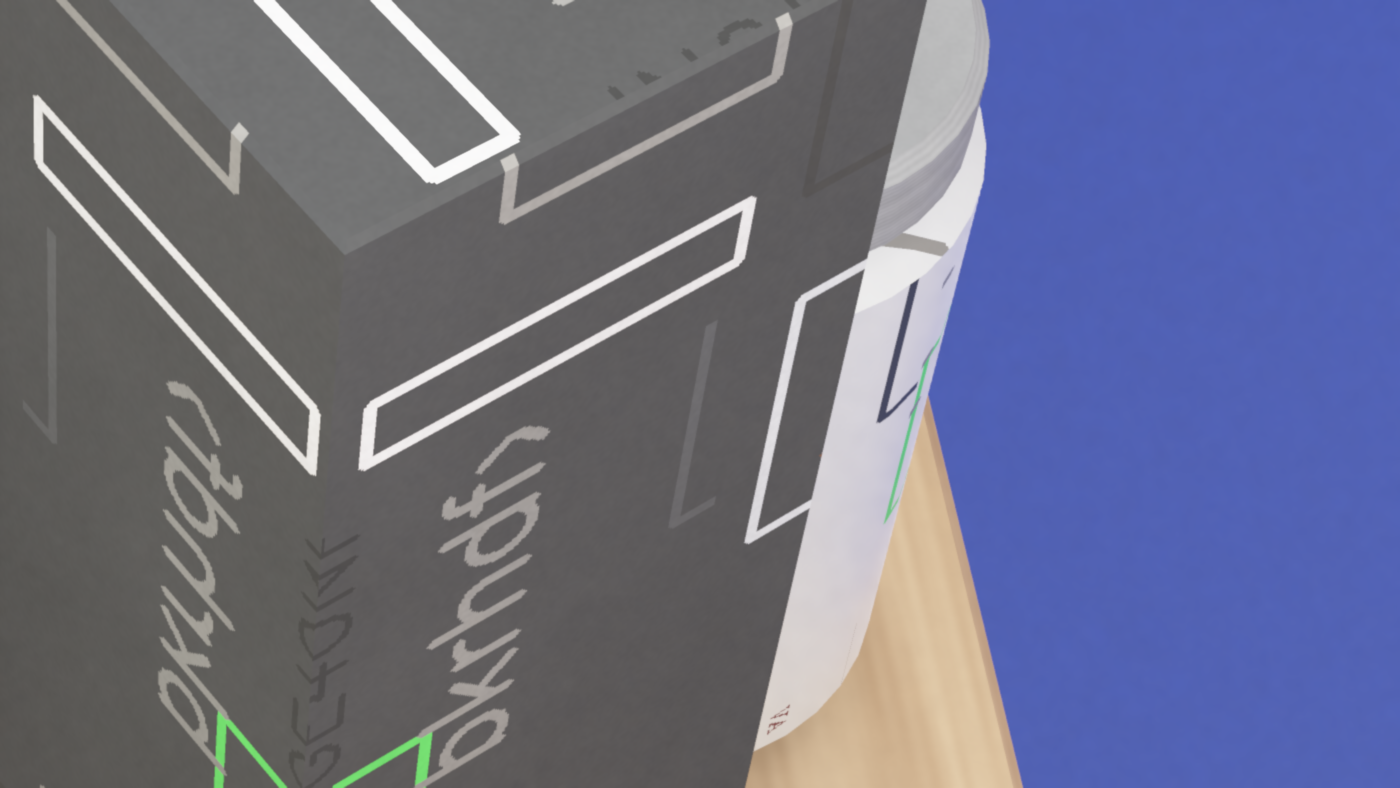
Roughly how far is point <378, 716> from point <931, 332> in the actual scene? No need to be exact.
5 inches
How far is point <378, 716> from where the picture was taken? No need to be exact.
16 inches
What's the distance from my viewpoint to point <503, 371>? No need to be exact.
15 inches
